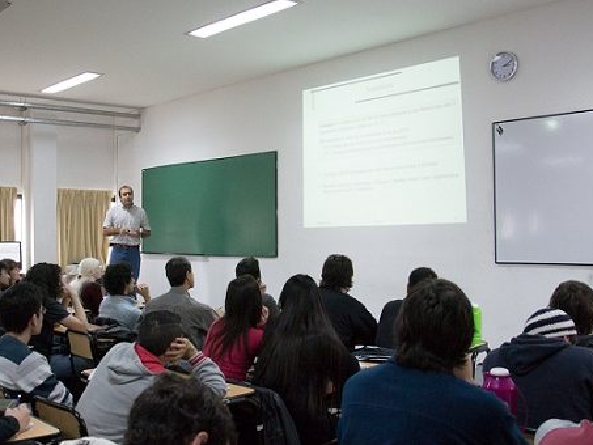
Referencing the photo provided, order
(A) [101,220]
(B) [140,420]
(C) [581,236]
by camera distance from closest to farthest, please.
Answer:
(B) [140,420], (C) [581,236], (A) [101,220]

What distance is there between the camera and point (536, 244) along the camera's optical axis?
20.3 feet

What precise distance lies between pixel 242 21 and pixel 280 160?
7.78 ft

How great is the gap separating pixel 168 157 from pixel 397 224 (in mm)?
4216

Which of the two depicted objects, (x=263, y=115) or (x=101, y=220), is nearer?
(x=263, y=115)

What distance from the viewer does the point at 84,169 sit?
10.5m

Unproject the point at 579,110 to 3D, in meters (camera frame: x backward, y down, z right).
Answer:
(-5.94, -0.94, 2.36)

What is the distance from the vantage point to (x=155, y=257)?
1034 centimetres

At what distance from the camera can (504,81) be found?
6390mm

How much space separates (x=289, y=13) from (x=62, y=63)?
3.11 metres

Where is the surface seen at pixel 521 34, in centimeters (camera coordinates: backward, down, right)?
(-627, -168, 200)

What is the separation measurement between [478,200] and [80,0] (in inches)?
159

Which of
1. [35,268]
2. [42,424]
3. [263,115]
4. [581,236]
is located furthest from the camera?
[263,115]

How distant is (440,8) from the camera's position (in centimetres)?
614

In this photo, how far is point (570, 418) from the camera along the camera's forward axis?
276 cm

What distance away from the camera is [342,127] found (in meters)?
7.69

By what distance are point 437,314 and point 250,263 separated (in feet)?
12.6

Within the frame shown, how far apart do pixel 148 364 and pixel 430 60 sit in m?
5.14

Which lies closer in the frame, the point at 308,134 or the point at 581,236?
the point at 581,236

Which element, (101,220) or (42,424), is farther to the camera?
(101,220)

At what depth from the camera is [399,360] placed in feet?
6.22

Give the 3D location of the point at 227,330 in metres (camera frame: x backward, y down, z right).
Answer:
(-3.61, 0.58, -0.37)

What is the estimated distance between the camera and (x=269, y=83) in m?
8.59
